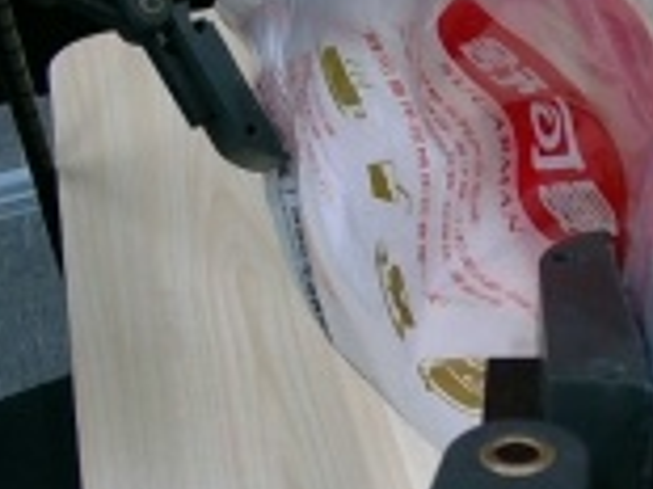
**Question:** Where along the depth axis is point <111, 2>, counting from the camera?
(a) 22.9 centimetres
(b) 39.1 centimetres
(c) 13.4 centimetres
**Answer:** (a) 22.9 centimetres

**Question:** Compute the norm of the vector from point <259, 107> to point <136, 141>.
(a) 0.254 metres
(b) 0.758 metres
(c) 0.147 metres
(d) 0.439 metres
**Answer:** (a) 0.254 metres

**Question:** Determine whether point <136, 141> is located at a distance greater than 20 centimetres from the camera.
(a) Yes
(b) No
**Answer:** (a) Yes

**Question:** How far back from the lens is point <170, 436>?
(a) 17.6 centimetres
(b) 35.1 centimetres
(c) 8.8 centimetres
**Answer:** (b) 35.1 centimetres

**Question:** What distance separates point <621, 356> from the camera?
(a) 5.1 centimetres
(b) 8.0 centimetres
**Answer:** (b) 8.0 centimetres

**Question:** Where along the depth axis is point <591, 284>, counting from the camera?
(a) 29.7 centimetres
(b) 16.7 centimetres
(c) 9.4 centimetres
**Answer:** (c) 9.4 centimetres

